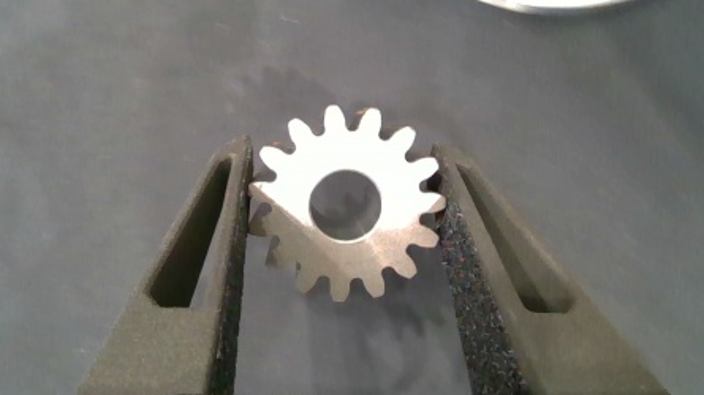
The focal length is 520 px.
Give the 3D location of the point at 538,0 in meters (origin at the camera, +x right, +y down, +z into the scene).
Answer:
(0.060, -0.064, 0.170)

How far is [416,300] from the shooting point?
182mm

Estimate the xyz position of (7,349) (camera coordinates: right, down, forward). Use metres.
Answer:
(-0.121, 0.054, 0.169)

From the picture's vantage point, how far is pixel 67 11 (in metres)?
0.164

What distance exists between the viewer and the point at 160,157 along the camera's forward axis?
0.557 ft

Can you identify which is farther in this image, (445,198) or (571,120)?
(571,120)

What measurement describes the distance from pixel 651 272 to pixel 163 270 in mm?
172

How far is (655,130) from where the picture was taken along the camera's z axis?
0.186 metres

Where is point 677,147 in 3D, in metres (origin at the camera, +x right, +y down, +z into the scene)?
(0.111, -0.017, 0.187)

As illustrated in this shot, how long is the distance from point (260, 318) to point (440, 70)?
10.5cm

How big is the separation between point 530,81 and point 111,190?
0.488 feet

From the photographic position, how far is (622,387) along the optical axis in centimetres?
7.1

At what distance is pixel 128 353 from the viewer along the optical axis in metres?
0.067

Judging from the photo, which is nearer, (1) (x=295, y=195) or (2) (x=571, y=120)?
(1) (x=295, y=195)

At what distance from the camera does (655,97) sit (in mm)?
185

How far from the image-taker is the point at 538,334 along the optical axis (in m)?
0.077

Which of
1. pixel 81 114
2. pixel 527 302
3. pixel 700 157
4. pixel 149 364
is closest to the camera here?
pixel 149 364

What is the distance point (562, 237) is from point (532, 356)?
0.398 feet

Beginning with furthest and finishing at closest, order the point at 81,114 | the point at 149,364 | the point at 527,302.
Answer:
the point at 81,114 → the point at 527,302 → the point at 149,364

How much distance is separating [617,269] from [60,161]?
19.6 centimetres

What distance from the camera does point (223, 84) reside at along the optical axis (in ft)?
0.559

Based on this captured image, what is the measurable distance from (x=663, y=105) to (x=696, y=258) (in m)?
0.054

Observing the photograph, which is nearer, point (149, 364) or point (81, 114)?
point (149, 364)
